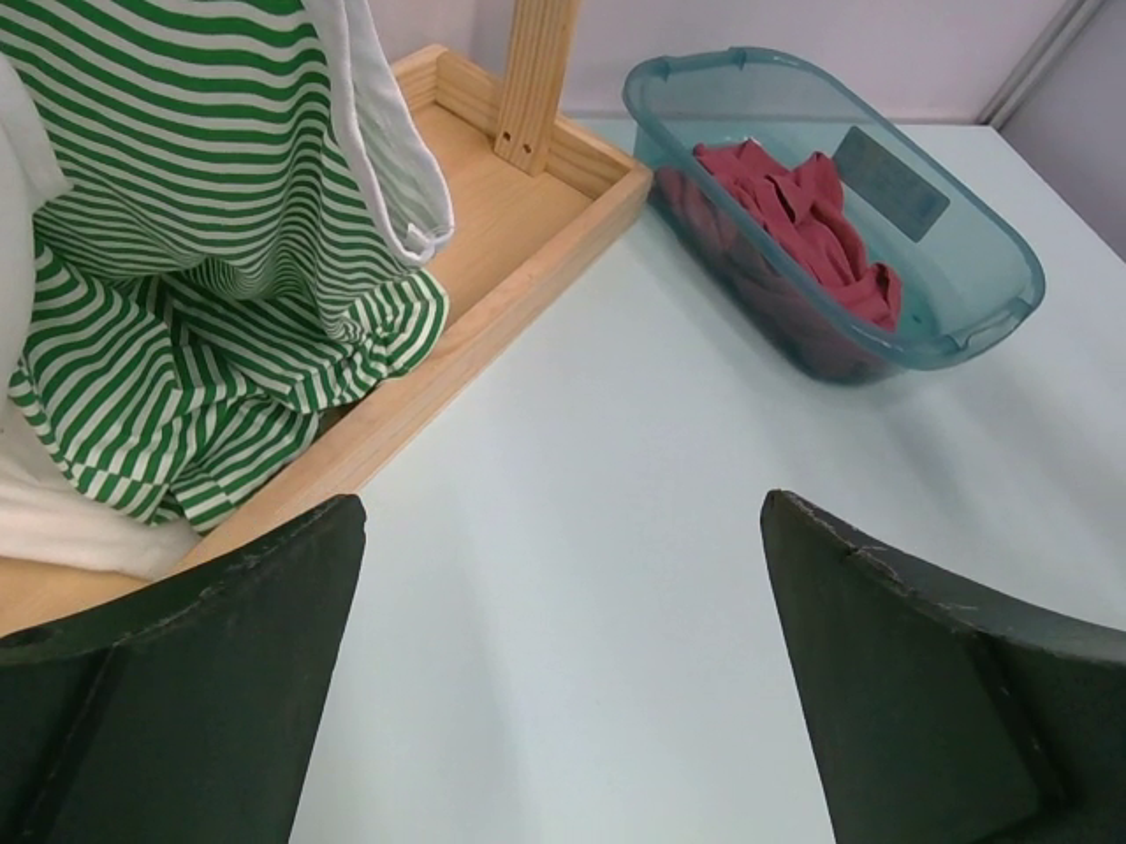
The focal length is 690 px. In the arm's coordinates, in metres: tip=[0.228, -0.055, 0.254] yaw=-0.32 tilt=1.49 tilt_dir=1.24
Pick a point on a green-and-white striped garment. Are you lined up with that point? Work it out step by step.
Green-and-white striped garment: pixel (233, 289)
Going straight down, the gripper lands at: (469, 736)
Gap right in the image ≈ -0.132 m
Gap up in the image ≈ 0.162 m
Image right, in the arm's axes = (cos(yaw), sin(yaw)) = (cos(-0.32), sin(-0.32)) = (0.949, -0.315)
Image up, in the arm's axes = (-sin(yaw), cos(yaw)) = (0.315, 0.949)
Move = gap right * image right + gap up * image up = -0.132 * (0.949, -0.315) + 0.162 * (0.315, 0.949) = (-0.074, 0.195) m
New position = tip + move = (0.228, -0.055) + (-0.074, 0.195) = (0.154, 0.140) m
Distance to move = sqrt((-0.074)^2 + 0.195^2) = 0.209 m
Lined up (within 0.02 m)? 0.209 >= 0.02, so no
